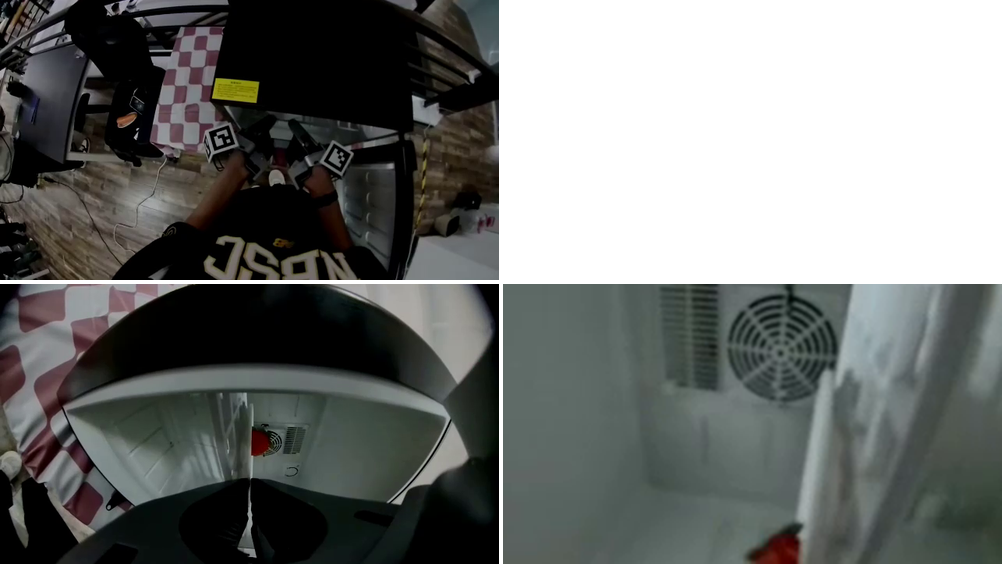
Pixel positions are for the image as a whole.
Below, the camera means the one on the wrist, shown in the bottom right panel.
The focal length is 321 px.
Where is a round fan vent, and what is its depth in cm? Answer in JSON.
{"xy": [784, 340], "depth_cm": 21.8}
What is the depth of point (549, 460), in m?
0.178
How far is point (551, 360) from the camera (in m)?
0.166
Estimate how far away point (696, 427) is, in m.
0.277
